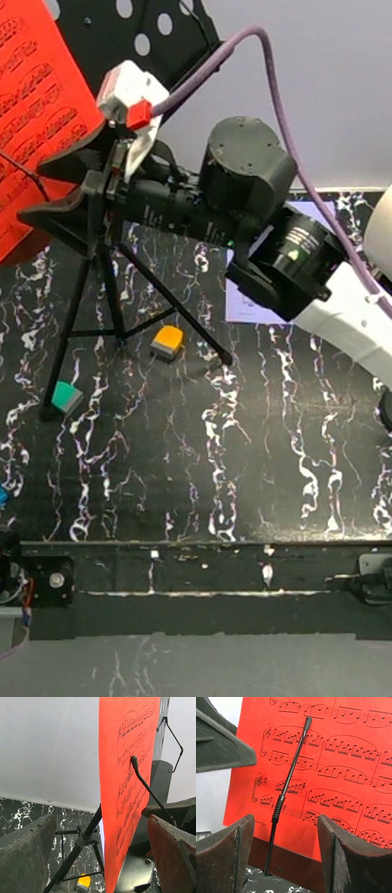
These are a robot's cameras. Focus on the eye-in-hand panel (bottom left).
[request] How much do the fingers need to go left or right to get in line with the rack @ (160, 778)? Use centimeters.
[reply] 13.0 centimetres right
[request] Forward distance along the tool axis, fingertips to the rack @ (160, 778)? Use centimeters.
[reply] 20.2 centimetres
